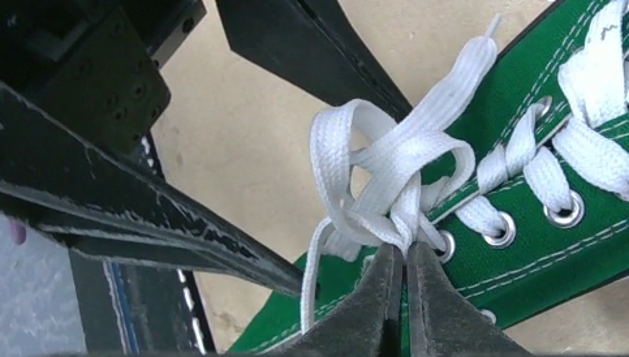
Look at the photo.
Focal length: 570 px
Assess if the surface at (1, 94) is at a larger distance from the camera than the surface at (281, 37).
Nope.
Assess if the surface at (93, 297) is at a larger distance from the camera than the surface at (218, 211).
Yep.
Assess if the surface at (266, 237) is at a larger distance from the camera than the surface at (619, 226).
Yep.
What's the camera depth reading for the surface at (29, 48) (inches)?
6.1 inches.
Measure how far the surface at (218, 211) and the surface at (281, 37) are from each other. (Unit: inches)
6.2 inches.
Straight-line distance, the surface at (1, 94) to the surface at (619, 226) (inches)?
5.4 inches.
